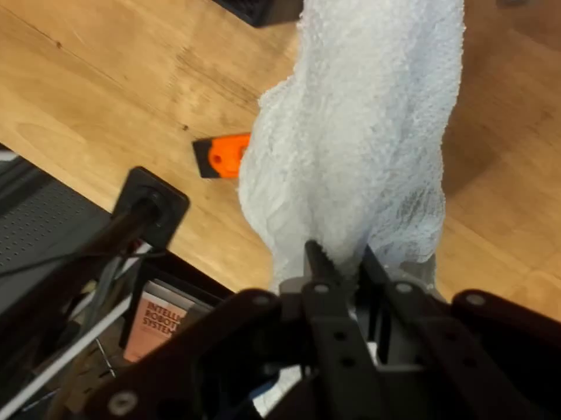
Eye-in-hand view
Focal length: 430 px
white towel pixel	(352, 134)
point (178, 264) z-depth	104.1 cm
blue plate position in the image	not found
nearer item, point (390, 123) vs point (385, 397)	point (385, 397)
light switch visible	NO
